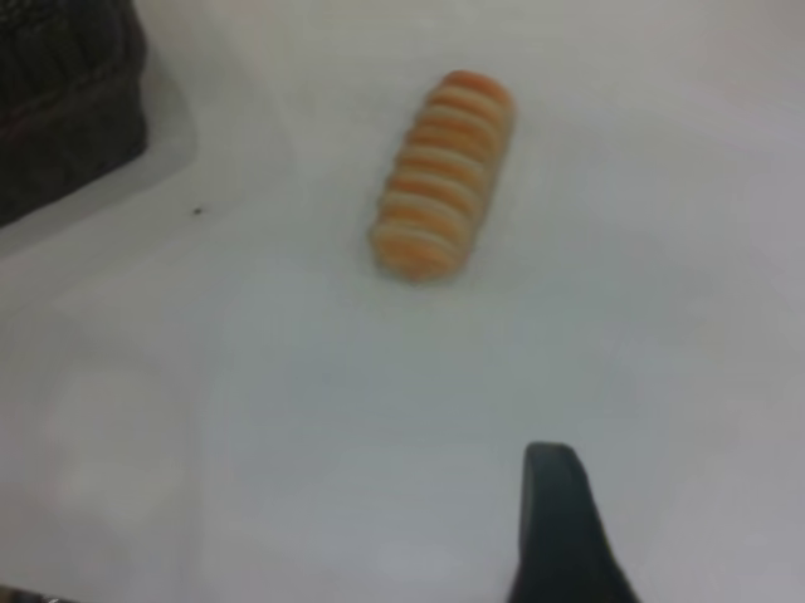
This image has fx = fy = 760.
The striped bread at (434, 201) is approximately 6 centimeters in width.
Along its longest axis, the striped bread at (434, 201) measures 14 centimeters.
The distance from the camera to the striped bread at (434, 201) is 45 centimeters.
